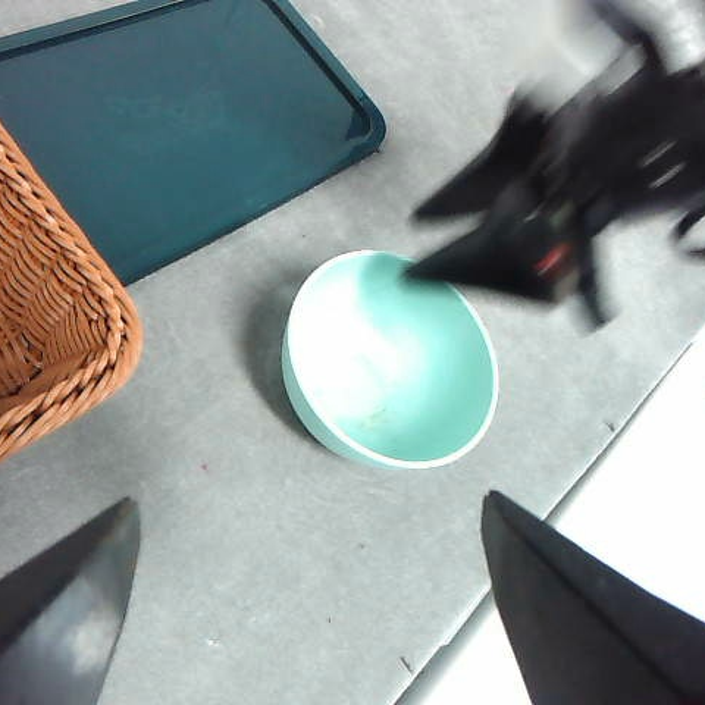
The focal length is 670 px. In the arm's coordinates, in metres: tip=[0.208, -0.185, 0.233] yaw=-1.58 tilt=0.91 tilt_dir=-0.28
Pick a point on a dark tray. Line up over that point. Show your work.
Dark tray: pixel (174, 121)
Where the gripper would land: (164, 640)
Error right in the image ≈ -0.028 m
Error up in the image ≈ 0.292 m
Image right, in the arm's axes = (cos(yaw), sin(yaw)) = (cos(-1.58), sin(-1.58)) = (-0.009, -1.000)
Image up, in the arm's axes = (-sin(yaw), cos(yaw)) = (1.000, -0.009)
Move = error right × image right + error up × image up = -0.028 × (-0.009, -1.000) + 0.292 × (1.000, -0.009) = (0.292, 0.025) m
Target = tip + move = (0.208, -0.185) + (0.292, 0.025) = (0.500, -0.160) m
Distance to move = √(0.292² + 0.025²) = 0.293 m
Lined up before moving (within 0.02 m)? 0.293 ≥ 0.02, so no
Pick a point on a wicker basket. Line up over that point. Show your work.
Wicker basket: pixel (27, 323)
Where the gripper would land: (164, 640)
Error right in the image ≈ -0.082 m
Error up in the image ≈ 0.132 m
Image right, in the arm's axes = (cos(yaw), sin(yaw)) = (cos(-1.58), sin(-1.58)) = (-0.009, -1.000)
Image up, in the arm's axes = (-sin(yaw), cos(yaw)) = (1.000, -0.009)
Move = error right × image right + error up × image up = -0.082 × (-0.009, -1.000) + 0.132 × (1.000, -0.009) = (0.133, 0.081) m
Target = tip + move = (0.208, -0.185) + (0.133, 0.081) = (0.341, -0.104) m
Distance to move = √(0.133² + 0.081²) = 0.156 m
Lined up before moving (within 0.02 m)? 0.156 ≥ 0.02, so no
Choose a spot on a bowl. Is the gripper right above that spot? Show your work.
Bowl: pixel (388, 356)
Where the gripper would land: (164, 640)
Error right in the image ≈ 0.118 m
Error up in the image ≈ 0.163 m
Image right, in the arm's axes = (cos(yaw), sin(yaw)) = (cos(-1.58), sin(-1.58)) = (-0.009, -1.000)
Image up, in the arm's axes = (-sin(yaw), cos(yaw)) = (1.000, -0.009)
Move = error right × image right + error up × image up = 0.118 × (-0.009, -1.000) + 0.163 × (1.000, -0.009) = (0.162, -0.119) m
Target = tip + move = (0.208, -0.185) + (0.162, -0.119) = (0.370, -0.304) m
Distance to move = √(0.162² + (-0.119)²) = 0.201 m
Lined up (within 0.02 m)? 0.201 ≥ 0.02, so no
